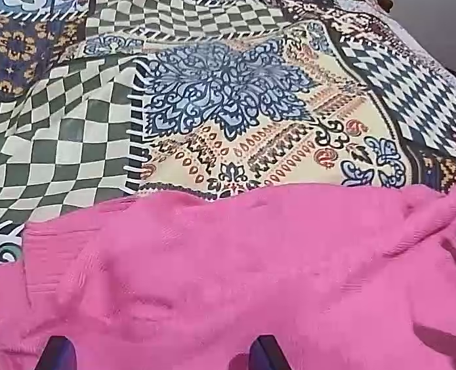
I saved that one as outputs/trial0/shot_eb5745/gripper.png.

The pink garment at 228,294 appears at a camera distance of 12.8 centimeters.
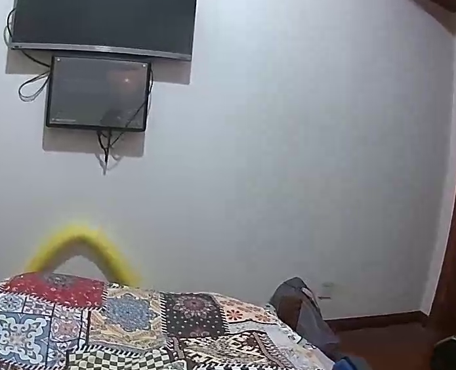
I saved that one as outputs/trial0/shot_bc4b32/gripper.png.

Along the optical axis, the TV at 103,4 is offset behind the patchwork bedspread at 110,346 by 72.6 centimeters.
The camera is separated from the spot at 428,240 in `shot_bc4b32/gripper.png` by 233.2 centimeters.
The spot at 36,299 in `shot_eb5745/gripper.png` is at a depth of 11.8 centimeters.
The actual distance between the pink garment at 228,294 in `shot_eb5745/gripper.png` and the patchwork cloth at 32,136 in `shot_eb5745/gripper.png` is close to 17.0 centimeters.
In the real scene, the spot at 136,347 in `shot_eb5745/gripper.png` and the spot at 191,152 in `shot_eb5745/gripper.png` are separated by 11.0 centimeters, point to point.
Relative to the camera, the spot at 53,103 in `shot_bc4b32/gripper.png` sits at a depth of 142.0 centimeters.
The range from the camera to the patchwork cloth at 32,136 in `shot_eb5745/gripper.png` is 22.8 centimeters.
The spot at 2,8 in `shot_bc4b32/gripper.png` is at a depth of 135.9 centimeters.
